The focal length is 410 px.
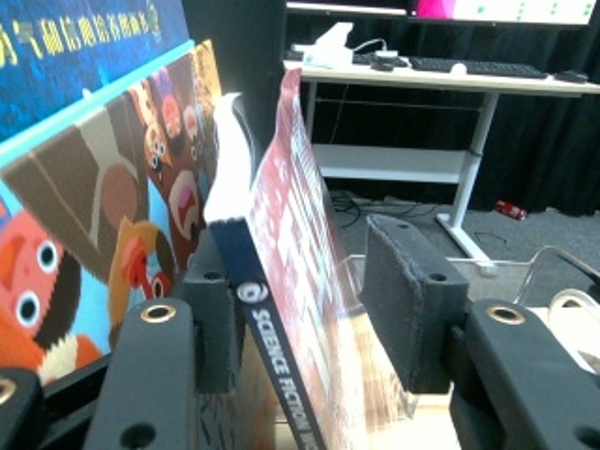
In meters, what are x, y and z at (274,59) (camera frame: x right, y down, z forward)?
(-0.086, -0.555, 1.358)

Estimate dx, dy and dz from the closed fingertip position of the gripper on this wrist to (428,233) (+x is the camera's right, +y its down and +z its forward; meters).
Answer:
(0.595, 0.032, 1.838)

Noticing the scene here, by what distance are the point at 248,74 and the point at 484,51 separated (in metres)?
1.007

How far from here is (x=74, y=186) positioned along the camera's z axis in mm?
75

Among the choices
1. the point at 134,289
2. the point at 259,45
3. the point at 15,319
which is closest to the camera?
the point at 15,319

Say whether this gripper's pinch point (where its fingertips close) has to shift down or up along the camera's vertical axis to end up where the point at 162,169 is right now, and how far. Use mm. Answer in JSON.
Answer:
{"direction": "up", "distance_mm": 25}

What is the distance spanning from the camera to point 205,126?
0.579ft

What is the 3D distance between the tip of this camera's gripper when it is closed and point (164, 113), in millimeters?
63

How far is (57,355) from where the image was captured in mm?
60

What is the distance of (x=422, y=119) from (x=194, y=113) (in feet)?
6.086

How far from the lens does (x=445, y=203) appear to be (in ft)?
7.260

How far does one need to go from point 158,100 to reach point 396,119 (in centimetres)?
185.5

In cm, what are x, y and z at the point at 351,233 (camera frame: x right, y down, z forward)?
(23.2, 3.9, 188.6)

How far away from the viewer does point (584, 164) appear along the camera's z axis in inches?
87.44

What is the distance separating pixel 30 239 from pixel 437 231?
2.031m

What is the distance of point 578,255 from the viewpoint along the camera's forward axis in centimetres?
194.8

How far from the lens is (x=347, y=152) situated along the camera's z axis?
1805mm

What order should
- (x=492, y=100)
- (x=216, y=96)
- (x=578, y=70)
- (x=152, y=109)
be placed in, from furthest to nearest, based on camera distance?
(x=578, y=70) → (x=492, y=100) → (x=216, y=96) → (x=152, y=109)

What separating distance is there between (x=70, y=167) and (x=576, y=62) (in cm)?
240.0

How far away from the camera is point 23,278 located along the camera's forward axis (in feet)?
0.196

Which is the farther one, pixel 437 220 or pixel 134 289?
pixel 437 220

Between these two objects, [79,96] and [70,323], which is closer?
[70,323]

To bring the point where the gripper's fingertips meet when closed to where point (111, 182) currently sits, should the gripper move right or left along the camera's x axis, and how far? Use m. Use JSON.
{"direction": "left", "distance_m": 0.044}

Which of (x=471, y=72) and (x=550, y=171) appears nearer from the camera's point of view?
(x=471, y=72)

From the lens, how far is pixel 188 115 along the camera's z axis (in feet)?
0.501

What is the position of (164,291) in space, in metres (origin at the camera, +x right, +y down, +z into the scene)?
(-0.039, 0.019, 0.115)

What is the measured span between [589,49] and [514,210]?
79.9 centimetres
